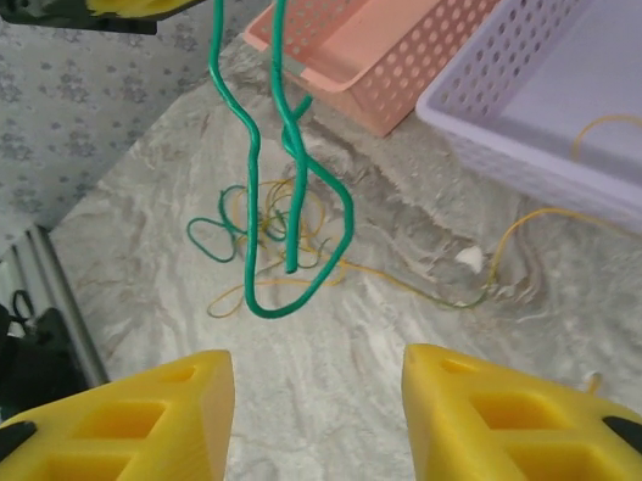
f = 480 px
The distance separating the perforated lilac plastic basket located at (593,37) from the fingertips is 41.6 cm.
